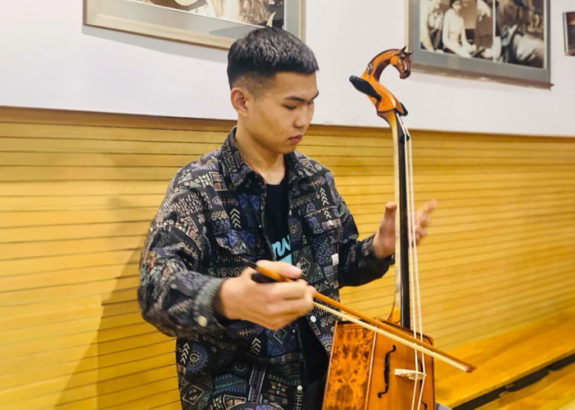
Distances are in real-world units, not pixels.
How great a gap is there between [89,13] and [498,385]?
1.85 meters

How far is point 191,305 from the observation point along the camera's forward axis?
0.97 metres

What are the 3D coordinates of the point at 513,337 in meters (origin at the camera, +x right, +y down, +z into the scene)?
(1.05, 0.62, 2.66)

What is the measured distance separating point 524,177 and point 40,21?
7.37 ft

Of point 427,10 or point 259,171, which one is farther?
point 427,10

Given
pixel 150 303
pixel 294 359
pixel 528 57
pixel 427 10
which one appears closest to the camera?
pixel 150 303

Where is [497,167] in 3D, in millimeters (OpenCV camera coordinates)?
(957, -172, 2611)

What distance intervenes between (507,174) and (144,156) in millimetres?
1801

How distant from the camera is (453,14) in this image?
2309 millimetres

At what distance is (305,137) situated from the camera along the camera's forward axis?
1897mm

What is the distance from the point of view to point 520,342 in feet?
8.49

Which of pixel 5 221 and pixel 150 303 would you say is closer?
pixel 150 303

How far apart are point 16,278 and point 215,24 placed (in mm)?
855

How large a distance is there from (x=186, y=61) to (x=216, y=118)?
0.58 feet

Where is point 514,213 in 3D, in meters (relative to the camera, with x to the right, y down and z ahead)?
(1.08, 0.04, 2.72)

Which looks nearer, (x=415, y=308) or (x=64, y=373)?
(x=64, y=373)

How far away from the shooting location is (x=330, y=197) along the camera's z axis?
1.46 m

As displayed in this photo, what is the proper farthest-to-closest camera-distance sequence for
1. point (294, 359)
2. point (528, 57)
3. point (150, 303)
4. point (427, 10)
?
point (528, 57), point (427, 10), point (294, 359), point (150, 303)

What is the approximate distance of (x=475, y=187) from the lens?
8.29 feet

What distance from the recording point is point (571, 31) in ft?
9.14

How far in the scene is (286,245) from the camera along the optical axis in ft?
4.35

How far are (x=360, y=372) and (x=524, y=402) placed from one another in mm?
1345

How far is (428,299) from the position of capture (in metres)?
2.35
